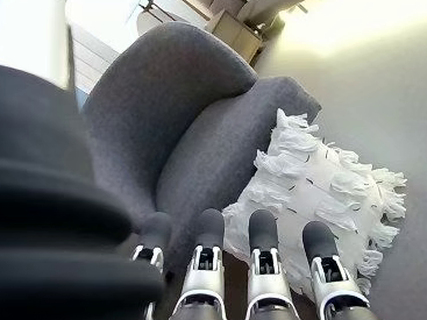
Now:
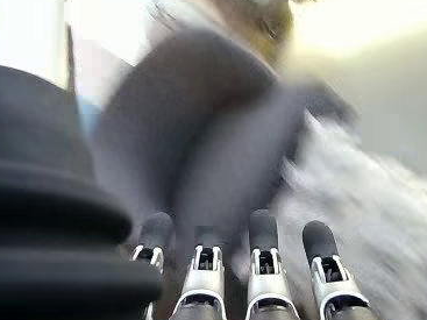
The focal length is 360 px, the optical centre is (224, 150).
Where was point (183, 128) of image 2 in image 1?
[167, 118]
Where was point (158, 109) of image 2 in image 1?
[144, 100]
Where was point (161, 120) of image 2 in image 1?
[146, 110]
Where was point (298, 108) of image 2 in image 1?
[270, 105]
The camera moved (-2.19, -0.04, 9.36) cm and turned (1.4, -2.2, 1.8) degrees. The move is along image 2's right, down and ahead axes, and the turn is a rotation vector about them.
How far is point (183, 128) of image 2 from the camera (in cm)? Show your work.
In image 1: (167, 118)
Lens distortion: small
Corrected for the turn = (167, 118) rotated by (-1.4, 2.2, -1.8) degrees = (180, 129)
Disparity in x = 180 - 183 = -3 px, too small to triangulate
Depth by eye ≈ 136.1 cm
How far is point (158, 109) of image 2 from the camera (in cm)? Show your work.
In image 1: (144, 100)
Lens distortion: small
Corrected for the turn = (144, 100) rotated by (-1.4, 2.2, -1.8) degrees = (157, 112)
Disparity in y = 112 - 109 = 3 px, too small to triangulate
Depth by eye ≈ 135.1 cm
